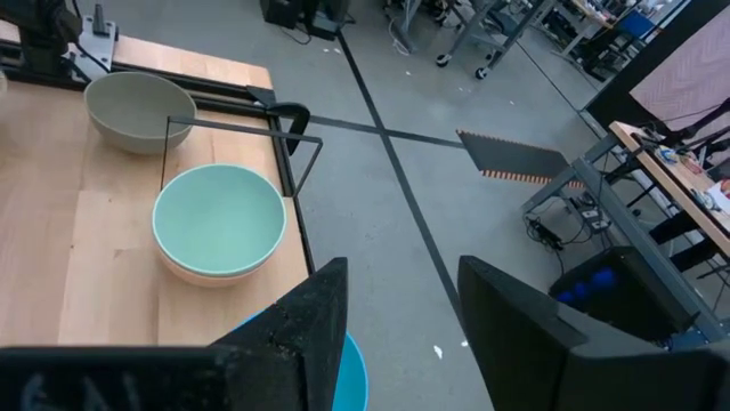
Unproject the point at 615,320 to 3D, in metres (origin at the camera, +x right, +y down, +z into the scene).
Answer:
(1.303, 0.588, 1.913)

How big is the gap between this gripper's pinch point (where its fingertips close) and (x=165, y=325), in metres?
0.419

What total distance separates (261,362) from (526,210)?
290.6cm

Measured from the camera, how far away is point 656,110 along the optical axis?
3870 mm

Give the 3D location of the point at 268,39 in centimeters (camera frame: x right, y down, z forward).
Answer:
(-70.1, -120.3, 262.4)

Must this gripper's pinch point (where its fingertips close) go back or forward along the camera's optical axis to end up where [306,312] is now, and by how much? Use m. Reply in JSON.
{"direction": "back", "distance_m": 0.039}

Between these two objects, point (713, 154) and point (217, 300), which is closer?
point (217, 300)

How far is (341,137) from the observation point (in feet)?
7.555

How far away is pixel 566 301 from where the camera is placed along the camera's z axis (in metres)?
2.146

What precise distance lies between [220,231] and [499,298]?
45.5cm

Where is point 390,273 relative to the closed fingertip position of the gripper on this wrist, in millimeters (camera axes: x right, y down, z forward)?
(108, 304, 1708)

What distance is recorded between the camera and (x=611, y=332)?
0.200 feet

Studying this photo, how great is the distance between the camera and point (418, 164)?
248.5 centimetres

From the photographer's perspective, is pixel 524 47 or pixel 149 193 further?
pixel 524 47

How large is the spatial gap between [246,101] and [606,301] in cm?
206.7

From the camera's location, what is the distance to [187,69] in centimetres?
75.2

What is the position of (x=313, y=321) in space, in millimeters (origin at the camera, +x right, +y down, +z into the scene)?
(-10, 21, 67)

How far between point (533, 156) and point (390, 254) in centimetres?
212.5

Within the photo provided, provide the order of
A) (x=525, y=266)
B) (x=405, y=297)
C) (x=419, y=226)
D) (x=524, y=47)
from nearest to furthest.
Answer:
(x=405, y=297) < (x=419, y=226) < (x=525, y=266) < (x=524, y=47)

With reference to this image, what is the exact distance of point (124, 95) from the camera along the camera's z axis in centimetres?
58.5

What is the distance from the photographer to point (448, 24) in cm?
455.1

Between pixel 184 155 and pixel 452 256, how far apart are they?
1.698m

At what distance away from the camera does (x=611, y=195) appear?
2.211m

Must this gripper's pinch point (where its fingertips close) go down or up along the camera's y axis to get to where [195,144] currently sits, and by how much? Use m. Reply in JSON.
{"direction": "up", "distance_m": 0.132}

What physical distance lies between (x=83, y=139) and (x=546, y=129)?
4.166m

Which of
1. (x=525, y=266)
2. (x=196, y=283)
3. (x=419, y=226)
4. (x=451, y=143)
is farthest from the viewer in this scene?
(x=451, y=143)

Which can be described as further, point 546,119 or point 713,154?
point 546,119
